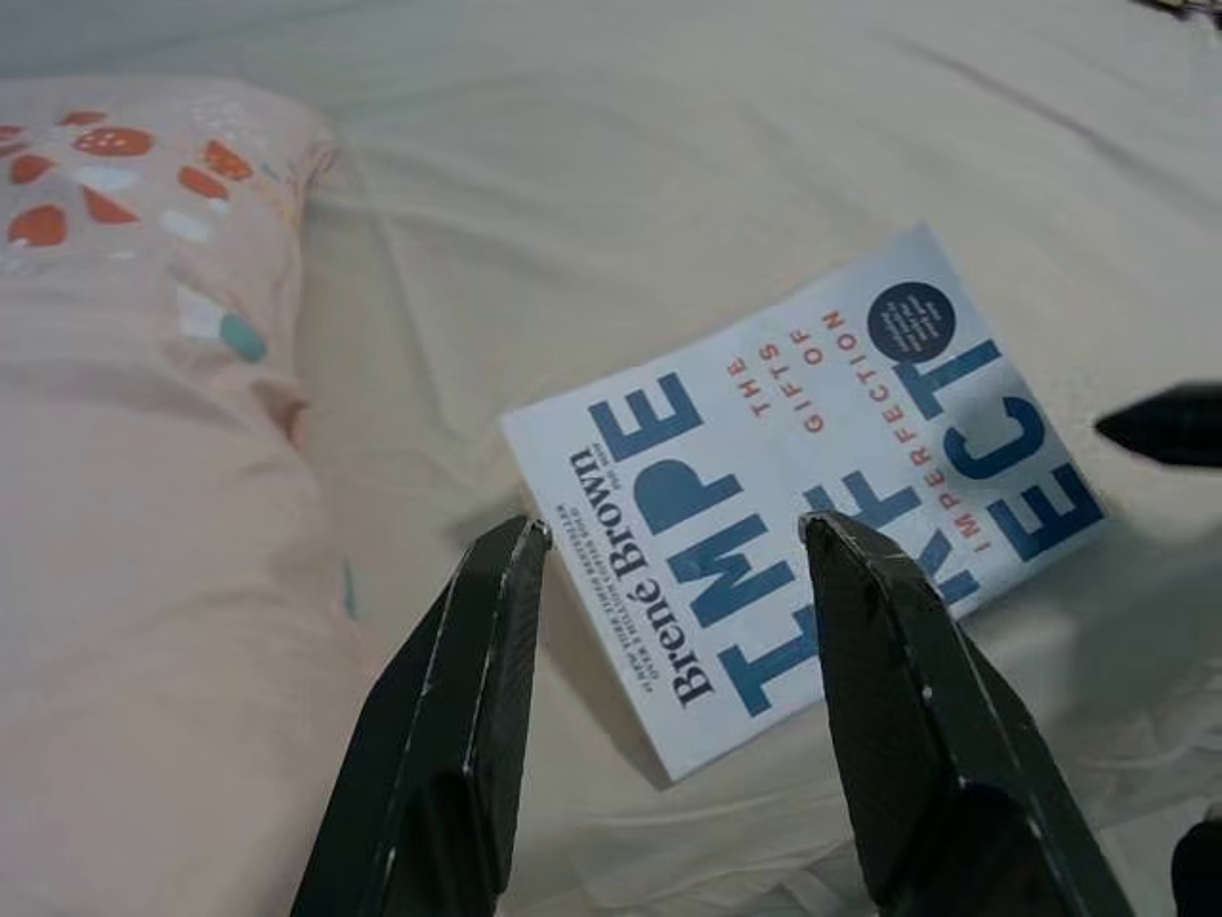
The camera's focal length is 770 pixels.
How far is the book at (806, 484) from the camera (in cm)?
31.8
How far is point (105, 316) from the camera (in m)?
0.289
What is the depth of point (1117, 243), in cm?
42.7
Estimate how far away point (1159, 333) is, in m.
0.377
